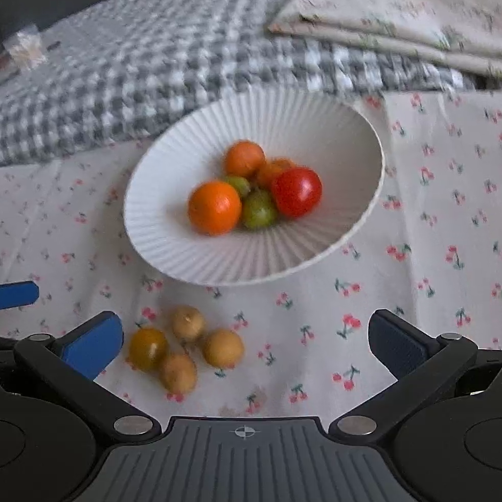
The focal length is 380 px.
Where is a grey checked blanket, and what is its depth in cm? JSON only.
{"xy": [158, 51], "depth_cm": 43.8}
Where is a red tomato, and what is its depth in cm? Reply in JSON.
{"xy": [297, 188], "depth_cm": 27.0}
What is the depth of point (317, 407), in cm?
21.1
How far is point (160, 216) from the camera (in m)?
0.312
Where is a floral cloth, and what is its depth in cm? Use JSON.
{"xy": [454, 8], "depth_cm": 36.0}
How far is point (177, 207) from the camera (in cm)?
32.4
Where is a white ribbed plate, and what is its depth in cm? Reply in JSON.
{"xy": [315, 130], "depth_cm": 32.9}
